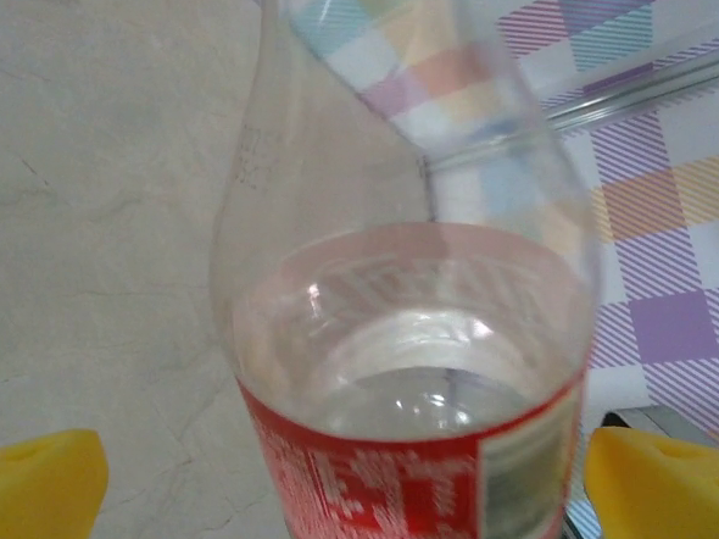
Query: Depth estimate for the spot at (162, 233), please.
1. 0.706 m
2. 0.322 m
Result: 2.
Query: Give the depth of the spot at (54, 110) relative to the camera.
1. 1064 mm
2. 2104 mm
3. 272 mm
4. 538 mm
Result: 3.
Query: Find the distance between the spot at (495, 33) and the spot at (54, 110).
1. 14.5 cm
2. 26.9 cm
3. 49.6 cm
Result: 3.
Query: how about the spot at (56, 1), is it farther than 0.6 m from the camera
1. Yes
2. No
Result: 2.
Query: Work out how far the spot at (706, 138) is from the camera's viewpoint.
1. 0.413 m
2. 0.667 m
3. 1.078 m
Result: 2.
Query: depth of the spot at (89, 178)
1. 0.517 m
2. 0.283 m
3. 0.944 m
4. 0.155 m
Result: 2.
